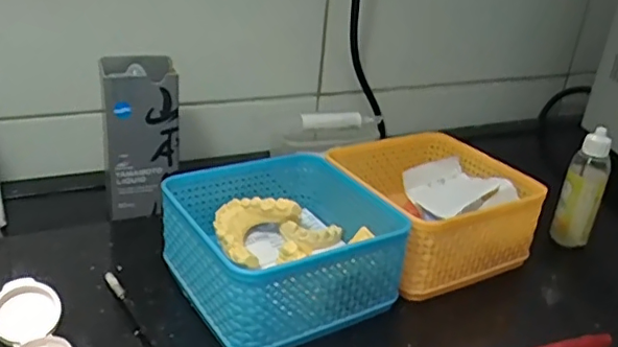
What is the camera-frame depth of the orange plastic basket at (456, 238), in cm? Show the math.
Edge pixels: (327, 151), (529, 255)
True size across the view ≈ 18.0 cm
Size in the image = √((529 − 327)² + (255 − 151)²) = 227 px
Focal length ≈ 600 px
Distance = focal length × true size / size in the image = 600 × 18.0 / 227 = 47.6 cm
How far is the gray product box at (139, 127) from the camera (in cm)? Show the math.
Edge pixels: (138, 55), (147, 216)
True size across the view ≈ 13.1 cm
Size in the image = √((147 − 138)² + (216 − 55)²) = 161 px
Distance = focal length × true size / size in the image = 600 × 13.1 / 161 = 48.8 cm
